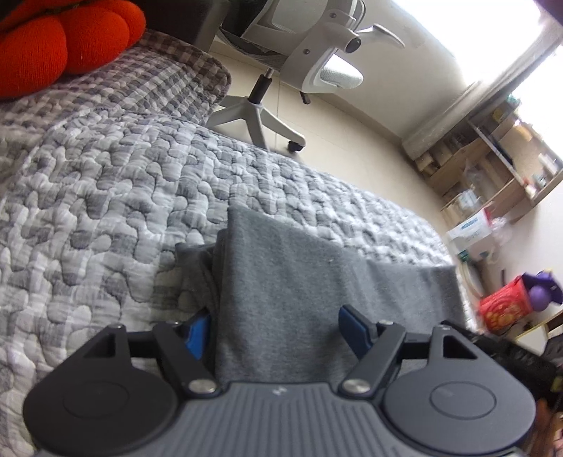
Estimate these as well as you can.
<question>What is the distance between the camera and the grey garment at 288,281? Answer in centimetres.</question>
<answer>17.0 centimetres.</answer>
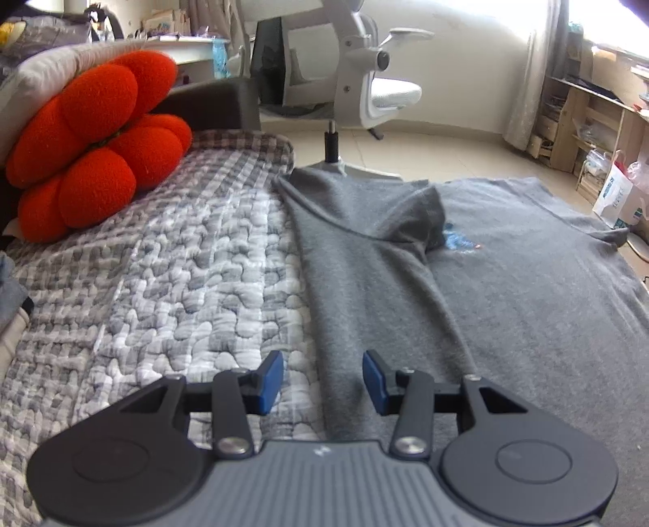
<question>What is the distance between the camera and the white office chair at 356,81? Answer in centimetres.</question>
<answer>60.3 centimetres.</answer>
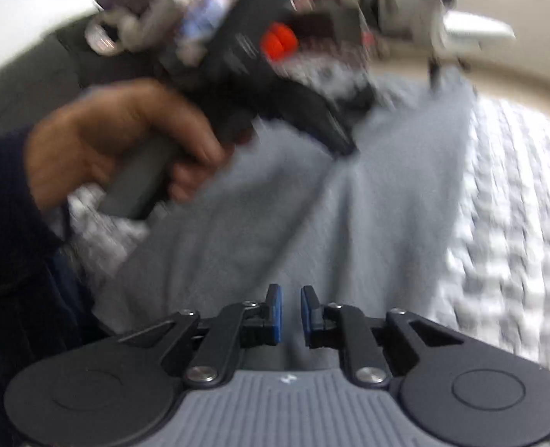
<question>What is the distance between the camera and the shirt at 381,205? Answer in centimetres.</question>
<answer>20.9 centimetres.</answer>
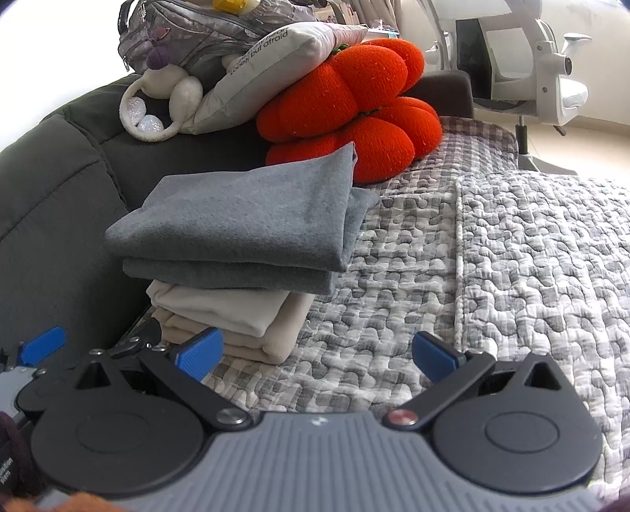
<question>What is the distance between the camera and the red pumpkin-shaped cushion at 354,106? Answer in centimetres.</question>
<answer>44.6 centimetres.</answer>
